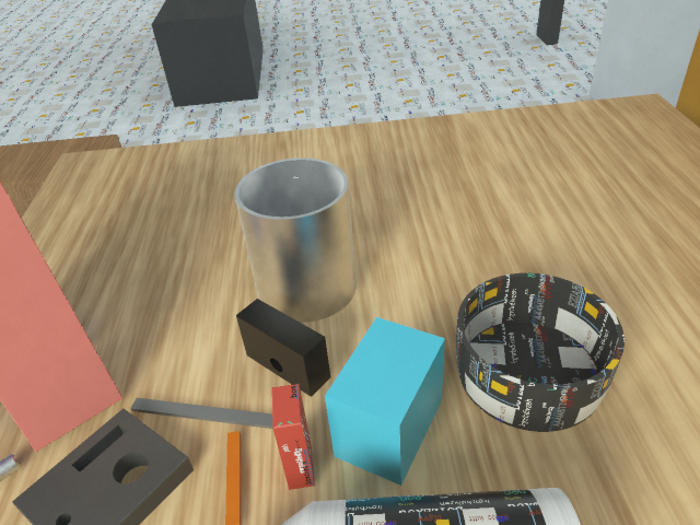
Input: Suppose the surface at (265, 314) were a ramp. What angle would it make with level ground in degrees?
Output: 0
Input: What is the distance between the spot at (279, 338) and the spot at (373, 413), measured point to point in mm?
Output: 102
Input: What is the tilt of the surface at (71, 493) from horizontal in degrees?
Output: 0
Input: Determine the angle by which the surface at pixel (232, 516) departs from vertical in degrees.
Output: 90
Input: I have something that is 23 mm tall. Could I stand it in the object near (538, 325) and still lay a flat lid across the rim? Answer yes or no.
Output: Yes.
